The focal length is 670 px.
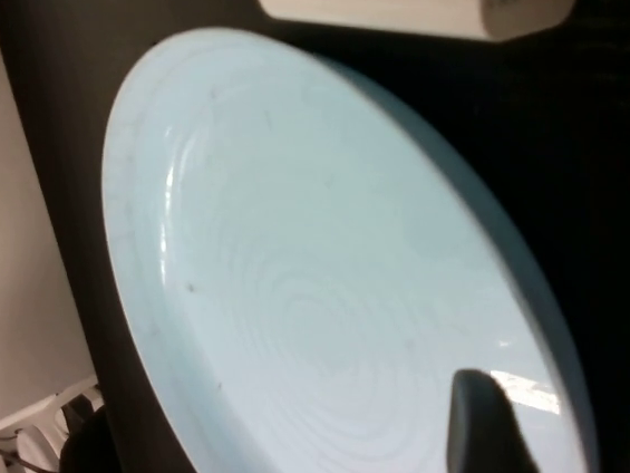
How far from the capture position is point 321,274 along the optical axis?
0.192 m

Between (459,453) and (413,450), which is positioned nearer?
(459,453)

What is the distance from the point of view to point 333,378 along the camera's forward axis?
0.205m

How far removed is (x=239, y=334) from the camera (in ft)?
0.788

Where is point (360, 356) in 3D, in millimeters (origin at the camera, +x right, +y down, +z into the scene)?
(13, 34, 191)

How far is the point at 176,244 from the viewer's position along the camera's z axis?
24.8 centimetres

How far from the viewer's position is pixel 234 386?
0.255 meters

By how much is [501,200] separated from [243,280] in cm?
10.8

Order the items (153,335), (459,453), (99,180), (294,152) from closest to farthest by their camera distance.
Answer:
(459,453), (294,152), (153,335), (99,180)

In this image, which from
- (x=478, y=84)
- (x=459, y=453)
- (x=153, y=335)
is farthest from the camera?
(x=153, y=335)

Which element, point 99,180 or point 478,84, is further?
point 99,180

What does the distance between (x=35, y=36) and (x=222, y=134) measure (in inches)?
5.95

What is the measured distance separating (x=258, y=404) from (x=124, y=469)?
0.207m

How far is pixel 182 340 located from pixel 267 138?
0.107m

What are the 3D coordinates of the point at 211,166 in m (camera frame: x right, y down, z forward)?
(-0.033, -0.022, 0.216)

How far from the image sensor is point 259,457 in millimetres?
254

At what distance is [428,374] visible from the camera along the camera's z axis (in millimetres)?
171

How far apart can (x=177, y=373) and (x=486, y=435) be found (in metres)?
0.188

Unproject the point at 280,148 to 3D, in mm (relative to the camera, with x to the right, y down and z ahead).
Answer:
(-10, -24, 186)

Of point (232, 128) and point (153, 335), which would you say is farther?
point (153, 335)

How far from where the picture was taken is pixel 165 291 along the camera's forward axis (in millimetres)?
259

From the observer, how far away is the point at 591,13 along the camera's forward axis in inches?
4.47

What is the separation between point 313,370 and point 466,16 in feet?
0.444
